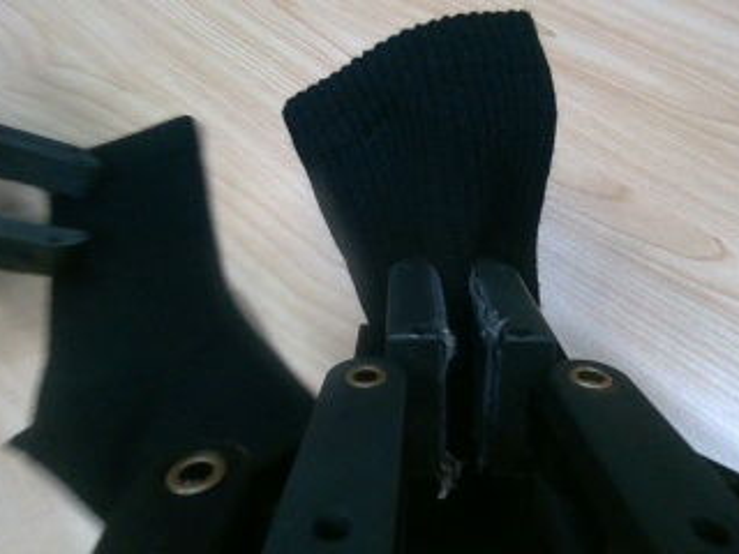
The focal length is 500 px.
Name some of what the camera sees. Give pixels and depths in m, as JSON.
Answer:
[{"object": "flat sock", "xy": [142, 312], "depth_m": 0.208}]

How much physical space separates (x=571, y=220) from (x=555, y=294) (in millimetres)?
33

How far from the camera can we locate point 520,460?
0.082 m

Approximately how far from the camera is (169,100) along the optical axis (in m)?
0.259

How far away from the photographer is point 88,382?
0.654ft

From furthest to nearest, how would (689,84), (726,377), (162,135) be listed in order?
(162,135)
(689,84)
(726,377)

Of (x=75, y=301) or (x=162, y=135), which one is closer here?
(x=75, y=301)

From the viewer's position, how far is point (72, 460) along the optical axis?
0.189 meters

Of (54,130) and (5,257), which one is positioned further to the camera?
(54,130)

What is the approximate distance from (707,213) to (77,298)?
0.848 ft

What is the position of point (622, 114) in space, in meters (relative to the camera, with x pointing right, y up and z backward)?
(0.111, 0.072, -0.214)

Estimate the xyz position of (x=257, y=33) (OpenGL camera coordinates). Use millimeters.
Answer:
(-59, 130, -270)

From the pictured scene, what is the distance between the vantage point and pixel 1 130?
21.8cm

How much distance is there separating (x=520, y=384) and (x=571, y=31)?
223 millimetres

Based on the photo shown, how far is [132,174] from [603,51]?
0.751ft

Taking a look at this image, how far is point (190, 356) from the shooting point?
19.7 cm

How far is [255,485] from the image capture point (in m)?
0.060

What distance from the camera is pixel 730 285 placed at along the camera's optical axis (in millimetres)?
176
